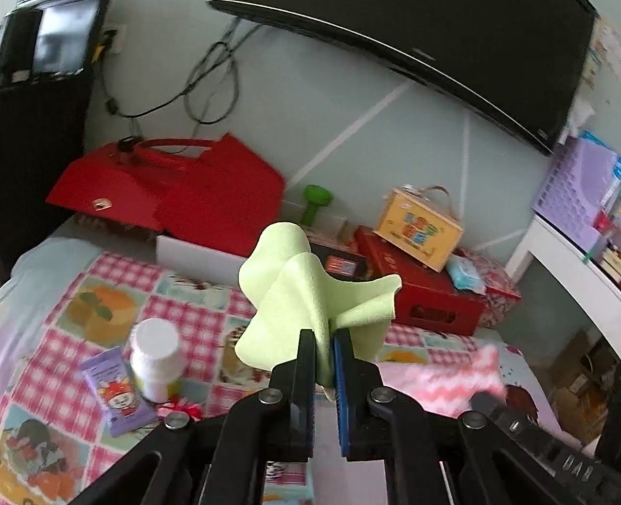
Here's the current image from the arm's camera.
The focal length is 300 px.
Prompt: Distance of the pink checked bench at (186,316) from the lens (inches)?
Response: 15.9

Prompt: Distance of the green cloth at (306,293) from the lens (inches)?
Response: 5.0

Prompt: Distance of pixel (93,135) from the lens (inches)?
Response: 24.8

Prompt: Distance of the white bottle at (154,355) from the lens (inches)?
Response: 9.3

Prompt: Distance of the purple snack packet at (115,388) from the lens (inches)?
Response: 10.2

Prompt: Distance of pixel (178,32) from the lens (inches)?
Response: 21.1

